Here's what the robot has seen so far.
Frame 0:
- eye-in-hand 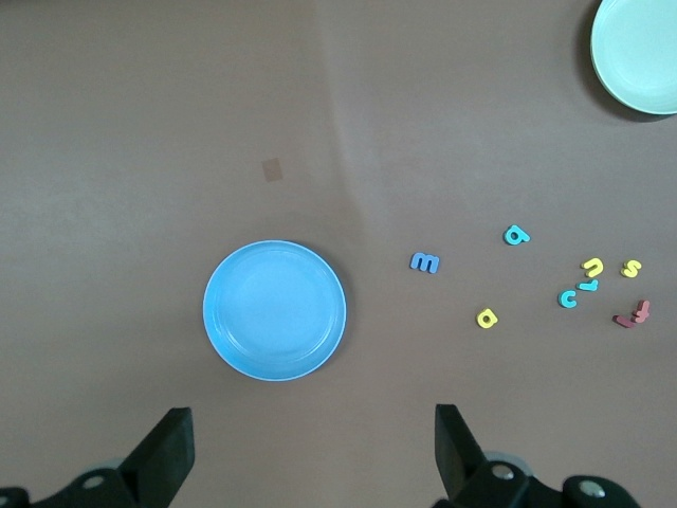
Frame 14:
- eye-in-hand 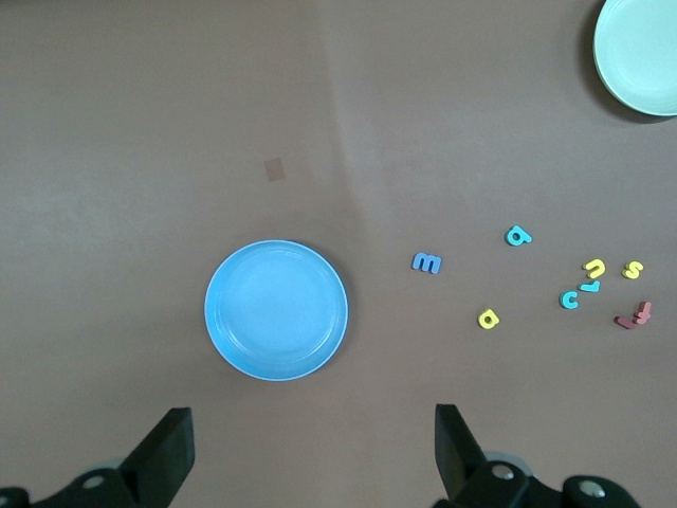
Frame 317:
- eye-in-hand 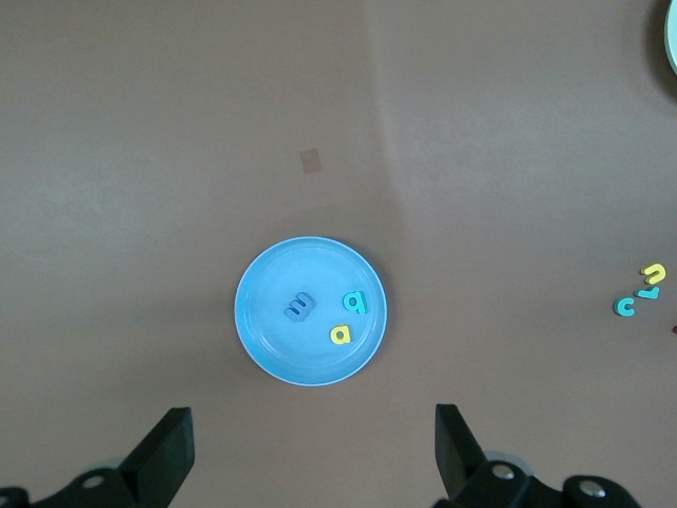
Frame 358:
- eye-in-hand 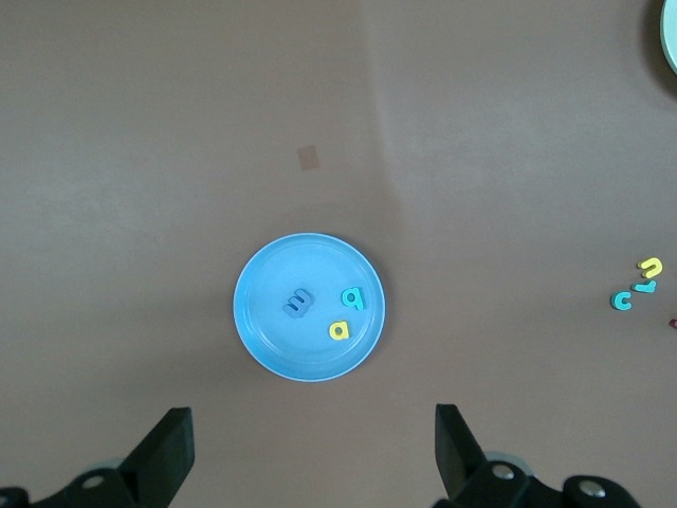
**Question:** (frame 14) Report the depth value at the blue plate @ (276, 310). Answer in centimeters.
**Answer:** Approximately 58.4 cm.

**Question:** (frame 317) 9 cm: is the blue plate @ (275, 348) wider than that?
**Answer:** Yes.

